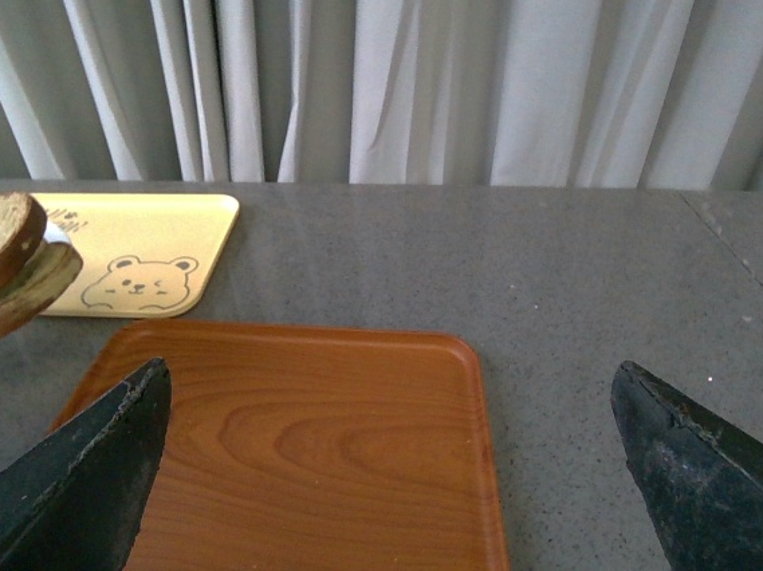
1. Please report the distance between the fingertips and the wooden tray at pixel (327, 449). Reply in plain English.
Close to 290 mm.
